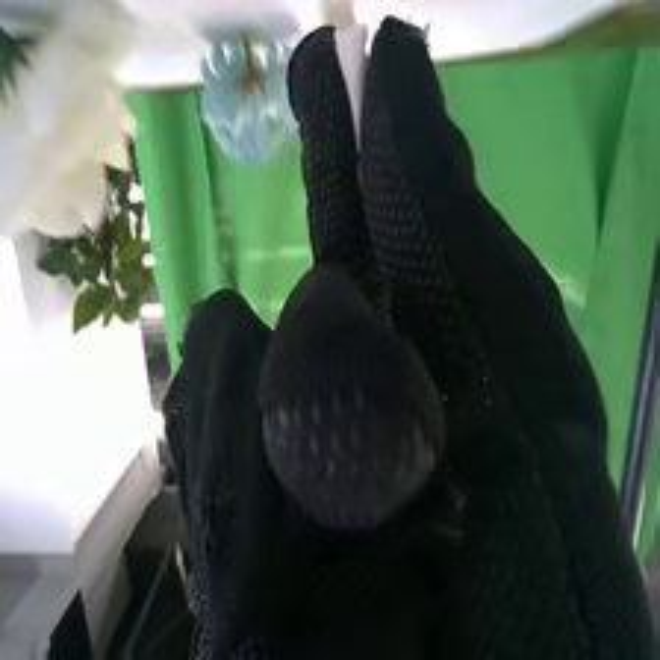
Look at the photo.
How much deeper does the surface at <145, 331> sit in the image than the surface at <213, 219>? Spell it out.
One hundred eighty-eight centimetres
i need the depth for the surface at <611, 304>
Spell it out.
One hundred sixteen centimetres
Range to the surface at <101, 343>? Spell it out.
Two hundred seventy-one centimetres
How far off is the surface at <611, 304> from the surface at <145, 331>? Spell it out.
Three hundred thirty-seven centimetres
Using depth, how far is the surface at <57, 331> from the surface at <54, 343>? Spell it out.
Five centimetres
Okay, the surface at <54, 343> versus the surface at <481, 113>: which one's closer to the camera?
The surface at <481, 113>
